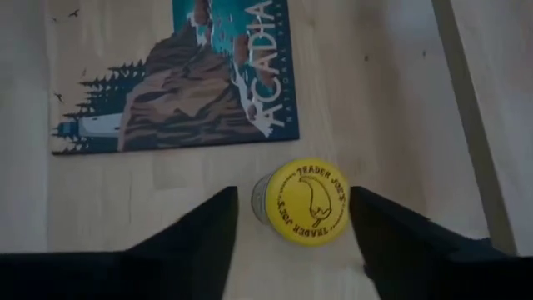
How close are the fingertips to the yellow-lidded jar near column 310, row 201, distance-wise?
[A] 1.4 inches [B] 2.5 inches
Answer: [A]
